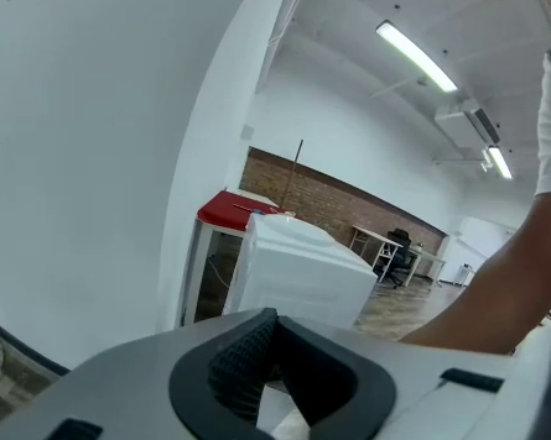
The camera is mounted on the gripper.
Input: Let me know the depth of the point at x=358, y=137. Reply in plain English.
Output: The point at x=358, y=137 sits about 2.80 m away.
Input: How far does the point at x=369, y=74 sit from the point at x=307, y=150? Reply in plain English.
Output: Around 1.55 m, point to point.
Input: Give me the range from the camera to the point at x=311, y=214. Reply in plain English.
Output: 3.09 m, roughly.
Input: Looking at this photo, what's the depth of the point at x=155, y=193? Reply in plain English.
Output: Roughly 0.33 m from the viewpoint.
